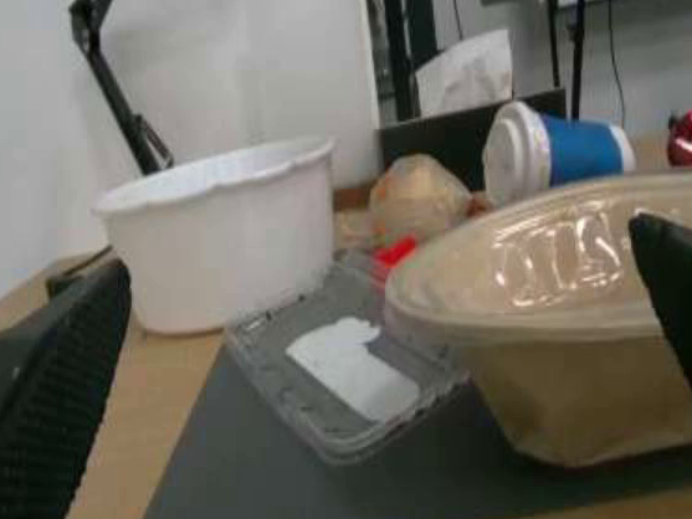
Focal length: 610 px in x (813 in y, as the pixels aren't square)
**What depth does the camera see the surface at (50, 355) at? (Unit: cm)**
9.3

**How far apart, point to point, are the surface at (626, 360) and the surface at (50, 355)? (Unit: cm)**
20.3

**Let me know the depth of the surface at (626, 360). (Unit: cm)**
22.9

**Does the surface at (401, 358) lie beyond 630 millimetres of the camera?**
nope

